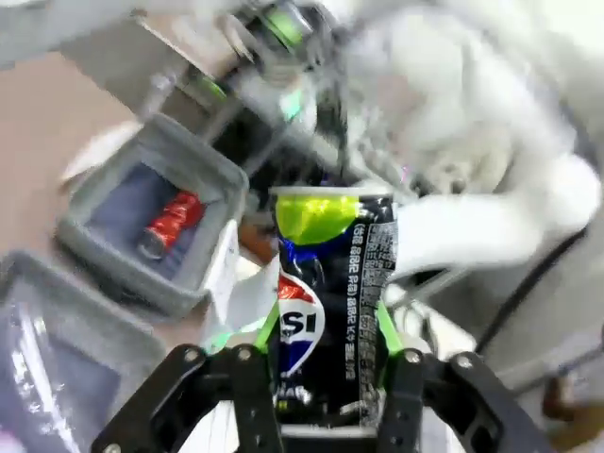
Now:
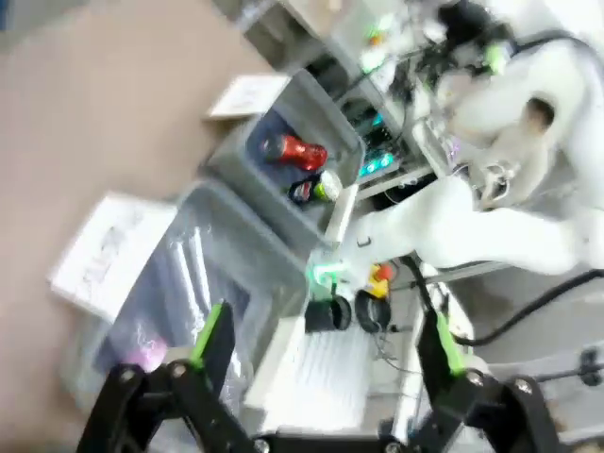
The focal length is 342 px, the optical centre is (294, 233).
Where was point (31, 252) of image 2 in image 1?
out of view
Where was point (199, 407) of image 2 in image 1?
on the gripper
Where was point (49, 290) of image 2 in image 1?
out of view
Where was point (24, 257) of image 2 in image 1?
out of view
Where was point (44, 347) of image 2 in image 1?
out of view
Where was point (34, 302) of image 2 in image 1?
out of view
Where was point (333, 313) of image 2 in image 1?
hidden
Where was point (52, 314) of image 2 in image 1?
out of view
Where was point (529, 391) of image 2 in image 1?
on the gripper
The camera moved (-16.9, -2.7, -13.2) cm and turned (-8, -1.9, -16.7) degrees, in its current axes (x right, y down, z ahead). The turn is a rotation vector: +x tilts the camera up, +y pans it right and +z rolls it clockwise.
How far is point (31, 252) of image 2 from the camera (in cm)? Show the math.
Same point in image 1: out of view, so can't triangulate
Depth by eye: about 29.7 cm
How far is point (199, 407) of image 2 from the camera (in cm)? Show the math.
Same point in image 1: it moves with the camera, so can't triangulate
Depth by eye: about 8.5 cm
